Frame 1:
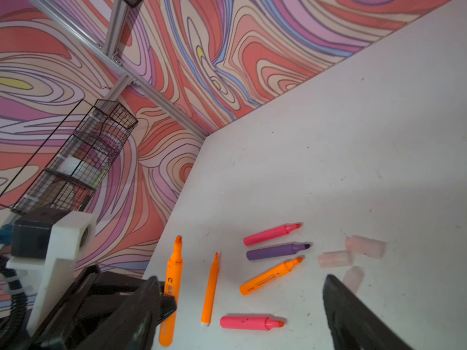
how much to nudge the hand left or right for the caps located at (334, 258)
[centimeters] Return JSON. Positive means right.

{"right_cm": 12.7}

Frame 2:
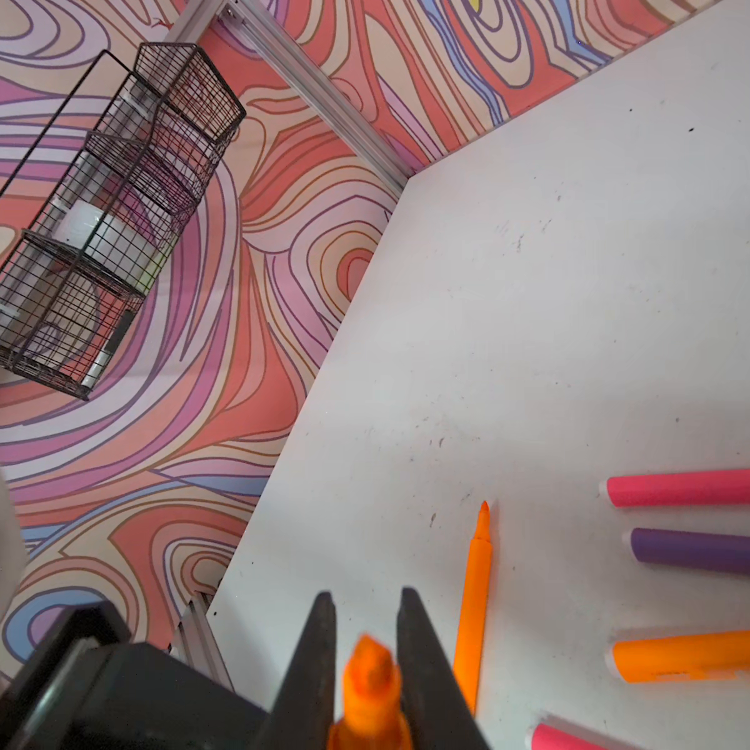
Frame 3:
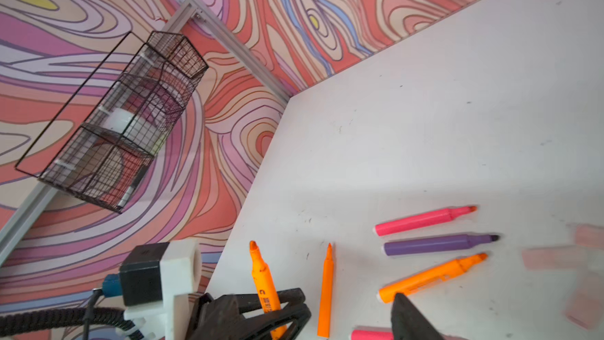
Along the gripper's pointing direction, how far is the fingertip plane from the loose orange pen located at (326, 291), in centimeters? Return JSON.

{"value_cm": 16.2}

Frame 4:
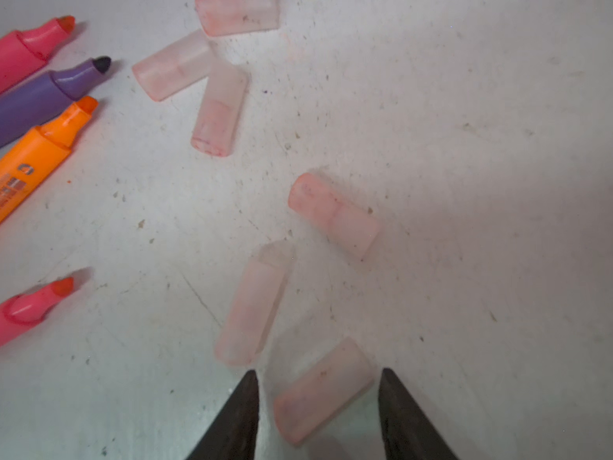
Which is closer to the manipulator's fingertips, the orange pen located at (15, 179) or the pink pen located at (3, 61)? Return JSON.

{"value": "orange pen"}

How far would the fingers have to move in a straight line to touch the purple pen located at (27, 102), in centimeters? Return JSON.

{"value_cm": 17.8}

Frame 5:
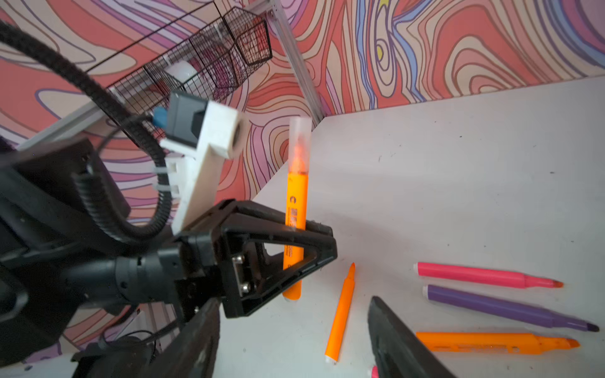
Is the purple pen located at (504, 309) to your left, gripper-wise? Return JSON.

{"value": false}

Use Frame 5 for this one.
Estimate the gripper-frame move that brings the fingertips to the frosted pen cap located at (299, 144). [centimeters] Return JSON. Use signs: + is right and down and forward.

{"right_cm": 0.8, "down_cm": -4.7, "forward_cm": 8.1}

